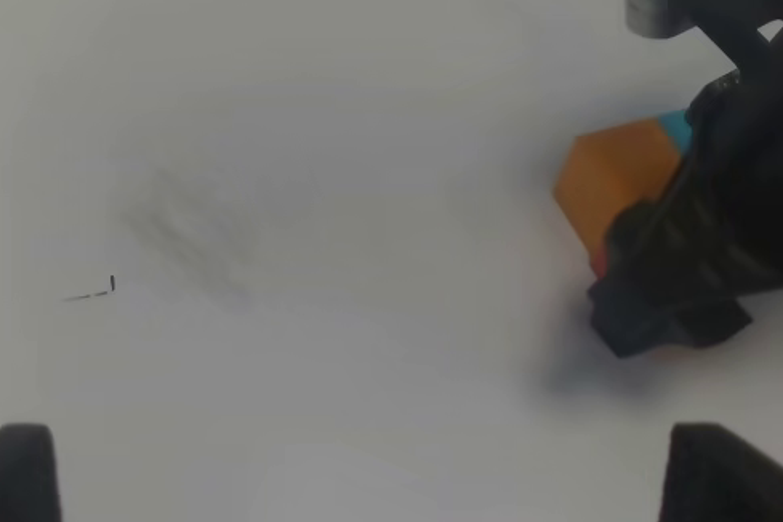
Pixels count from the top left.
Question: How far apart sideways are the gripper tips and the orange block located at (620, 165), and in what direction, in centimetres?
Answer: Approximately 10.8cm right.

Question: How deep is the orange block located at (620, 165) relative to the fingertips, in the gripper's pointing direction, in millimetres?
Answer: The orange block located at (620, 165): 262mm.

